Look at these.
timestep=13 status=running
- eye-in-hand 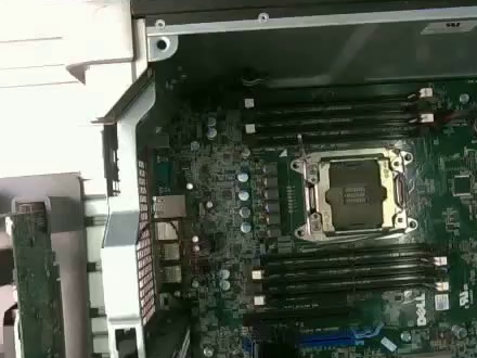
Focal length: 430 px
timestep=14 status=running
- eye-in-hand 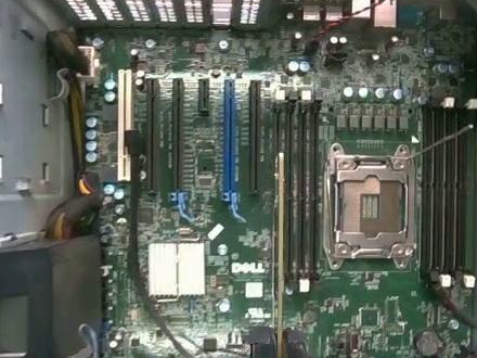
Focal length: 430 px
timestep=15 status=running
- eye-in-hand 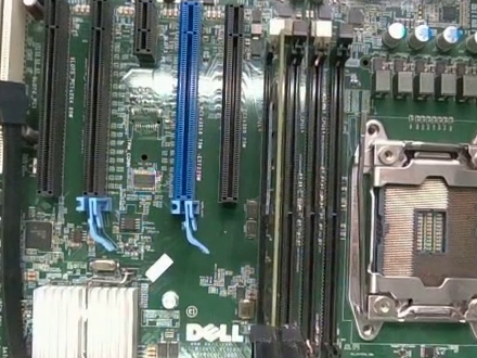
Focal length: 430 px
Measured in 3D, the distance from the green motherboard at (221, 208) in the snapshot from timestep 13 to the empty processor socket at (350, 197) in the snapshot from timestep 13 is 0.11 meters.
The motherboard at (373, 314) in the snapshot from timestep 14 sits 0.35 meters from the camera.
